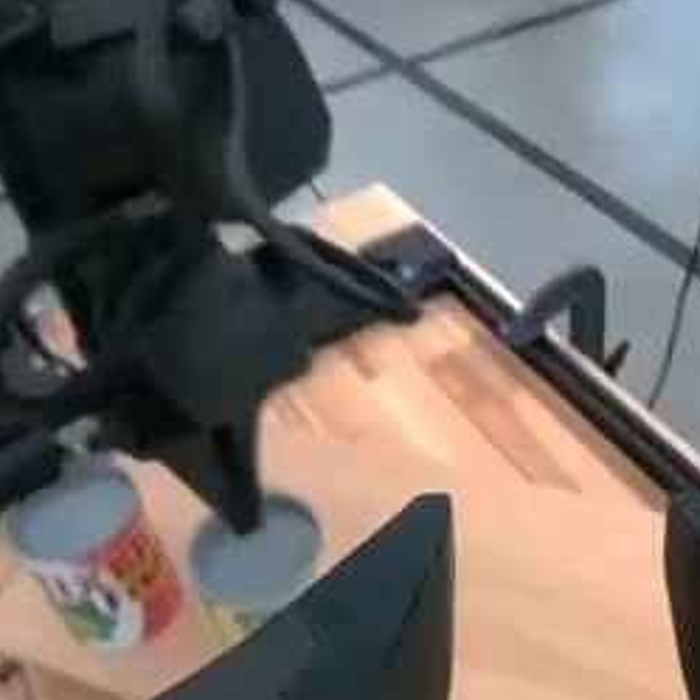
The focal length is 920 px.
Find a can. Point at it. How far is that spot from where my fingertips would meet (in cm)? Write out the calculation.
Where the fingertips would meet: pixel (573, 528), depth ≈ 10.9 cm
Can: pixel (82, 532), depth ≈ 44.6 cm
Forward = object depth − fingertip depth = 44.6 − 10.9 = 33.7 cm
Right of the fingertips ≈ -20.7 cm
Down from the fingertips ≈ 6.0 cm
Total distance = √(forward² + right² + down²) = √(33.7² + (-20.7)² + 6.0²) = 40.0 cm
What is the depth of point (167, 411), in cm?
34.4
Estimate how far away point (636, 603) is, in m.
0.497
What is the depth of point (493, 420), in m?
0.662
